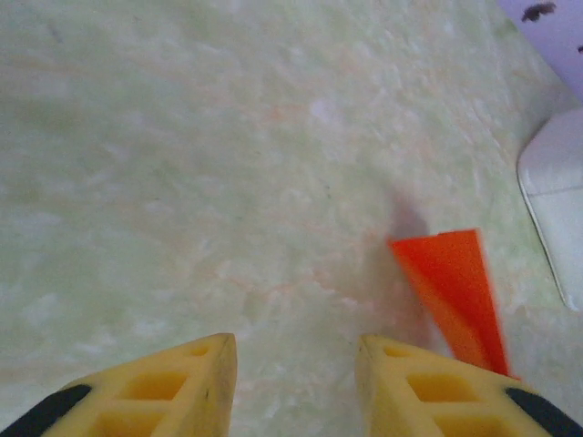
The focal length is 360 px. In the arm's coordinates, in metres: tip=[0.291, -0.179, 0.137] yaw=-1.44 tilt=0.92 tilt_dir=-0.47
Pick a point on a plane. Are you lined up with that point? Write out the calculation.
Plane: pixel (451, 282)
Spot straight below the gripper: (159, 308)
Gap right in the image ≈ 0.186 m
Gap up in the image ≈ 0.018 m
Image right, in the arm's axes = (cos(yaw), sin(yaw)) = (cos(-1.44), sin(-1.44)) = (0.130, -0.991)
Image up, in the arm's axes = (-sin(yaw), cos(yaw)) = (0.991, 0.130)
Move = gap right * image right + gap up * image up = 0.186 * (0.130, -0.991) + 0.018 * (0.991, 0.130) = (0.042, -0.182) m
Goal = tip + move = (0.291, -0.179) + (0.042, -0.182) = (0.333, -0.361) m
Distance to move = sqrt(0.042^2 + (-0.182)^2) = 0.187 m
Lined up (within 0.02 m)? 0.187 >= 0.02, so no
